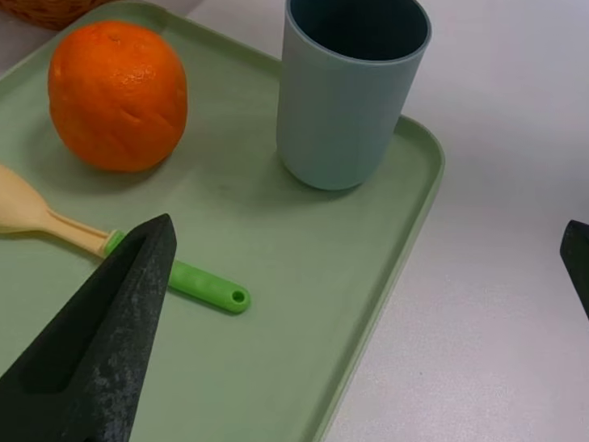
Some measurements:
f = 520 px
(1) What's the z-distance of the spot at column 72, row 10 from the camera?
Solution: 36.9 cm.
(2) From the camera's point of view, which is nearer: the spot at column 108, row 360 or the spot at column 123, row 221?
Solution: The spot at column 108, row 360.
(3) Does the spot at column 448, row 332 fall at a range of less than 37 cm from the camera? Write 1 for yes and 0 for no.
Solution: 1
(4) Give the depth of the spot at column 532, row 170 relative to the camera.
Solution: 35.7 cm.
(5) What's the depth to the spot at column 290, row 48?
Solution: 25.5 cm.
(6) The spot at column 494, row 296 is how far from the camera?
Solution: 29.5 cm.
